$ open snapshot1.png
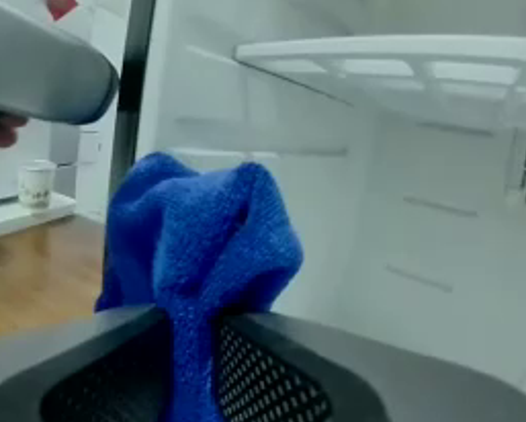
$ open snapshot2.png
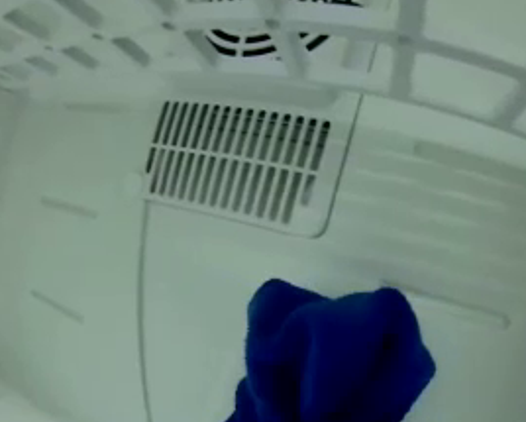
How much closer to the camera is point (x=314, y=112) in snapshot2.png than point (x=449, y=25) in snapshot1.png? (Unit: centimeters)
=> 7.5
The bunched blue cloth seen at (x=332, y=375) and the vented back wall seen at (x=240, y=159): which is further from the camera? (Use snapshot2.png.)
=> vented back wall
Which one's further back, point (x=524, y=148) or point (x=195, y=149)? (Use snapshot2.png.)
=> point (x=195, y=149)
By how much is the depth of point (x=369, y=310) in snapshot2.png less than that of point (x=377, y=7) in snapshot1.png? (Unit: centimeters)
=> 13.7
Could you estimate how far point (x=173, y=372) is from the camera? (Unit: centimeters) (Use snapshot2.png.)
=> 13.5
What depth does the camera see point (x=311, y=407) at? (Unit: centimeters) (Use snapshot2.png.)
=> 8.4
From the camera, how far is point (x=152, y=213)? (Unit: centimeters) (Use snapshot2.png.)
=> 15.2
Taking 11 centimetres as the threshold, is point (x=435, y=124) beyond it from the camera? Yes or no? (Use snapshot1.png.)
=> yes
